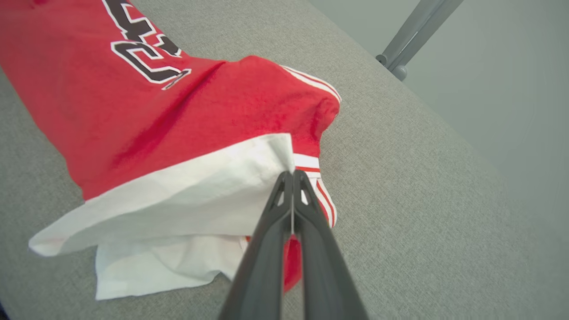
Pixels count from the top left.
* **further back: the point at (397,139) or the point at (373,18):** The point at (373,18)
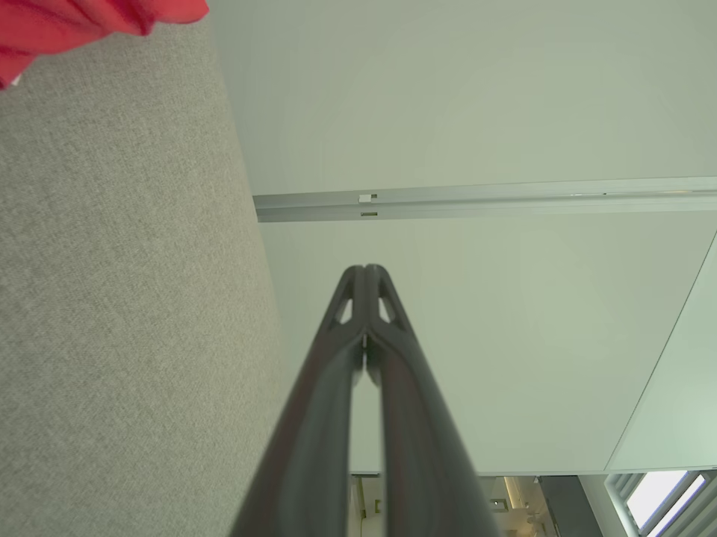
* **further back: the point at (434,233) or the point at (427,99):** The point at (434,233)
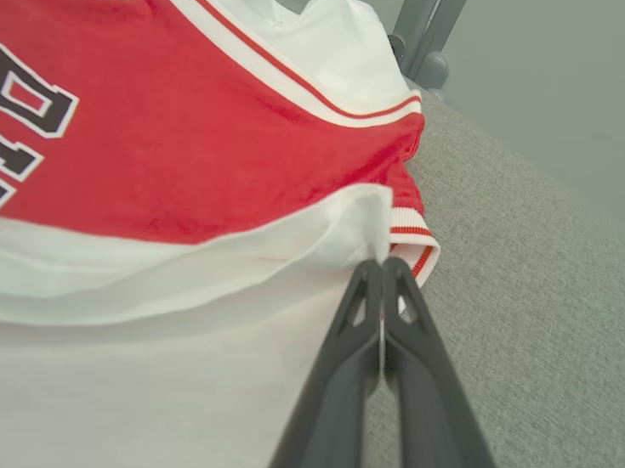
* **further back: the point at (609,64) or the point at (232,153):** The point at (609,64)
